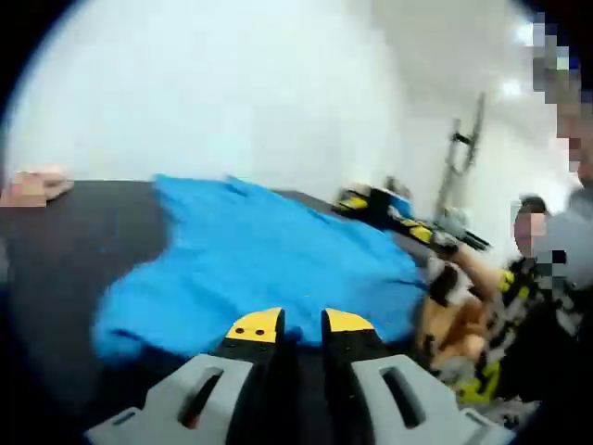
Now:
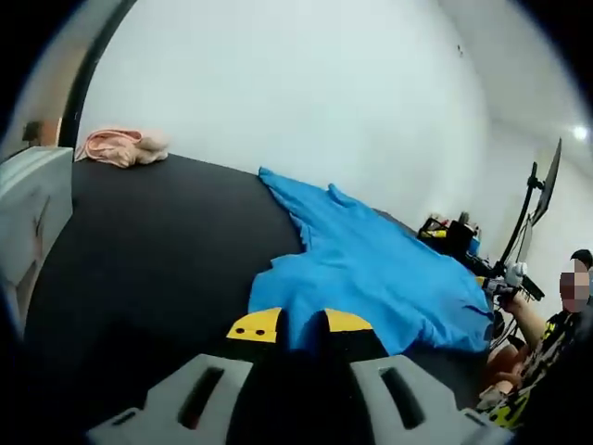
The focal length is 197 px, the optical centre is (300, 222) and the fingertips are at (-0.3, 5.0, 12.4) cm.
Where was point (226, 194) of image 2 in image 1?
[113, 210]
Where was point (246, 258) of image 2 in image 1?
[116, 269]
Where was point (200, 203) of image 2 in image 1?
[90, 226]
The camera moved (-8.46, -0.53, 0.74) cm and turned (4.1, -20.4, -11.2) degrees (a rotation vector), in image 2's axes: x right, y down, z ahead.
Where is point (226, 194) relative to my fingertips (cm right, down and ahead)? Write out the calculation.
In image 1: (113, 210)
Lens distortion: too large to triangulate
Estimated depth ≈ 31.6 cm
Right of the camera ≈ -12.7 cm
Down from the camera ≈ -4.9 cm
From the fingertips = (right, down, depth) − fingertips = (-12.7, -4.9, 31.6) − (-0.3, 5.0, 12.4) = (-12.4, -9.9, 19.2) cm
If I closed now, would that point be between the fingertips? no
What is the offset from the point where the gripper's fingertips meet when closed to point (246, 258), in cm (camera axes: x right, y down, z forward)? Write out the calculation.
In image 1: (116, 269)
Lens distortion: too large to triangulate
Estimated depth ≈ 17.5 cm
Right of the camera ≈ -5.1 cm
Down from the camera ≈ 3.3 cm
From the fingertips = (right, down, depth) − fingertips = (-5.1, 3.3, 17.5) − (-0.3, 5.0, 12.4) = (-4.8, -1.7, 5.1) cm
If I closed now, would that point be between the fingertips? no
